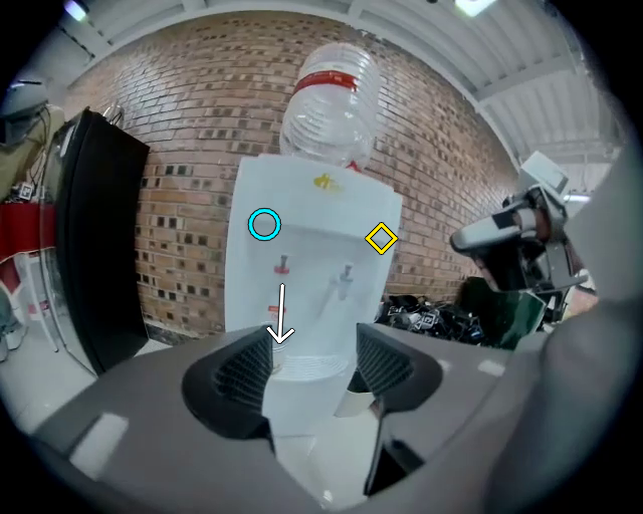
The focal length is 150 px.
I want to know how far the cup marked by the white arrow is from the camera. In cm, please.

26

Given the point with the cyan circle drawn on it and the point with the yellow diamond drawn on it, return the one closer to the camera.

point with the cyan circle drawn on it

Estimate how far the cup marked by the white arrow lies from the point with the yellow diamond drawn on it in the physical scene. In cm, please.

27

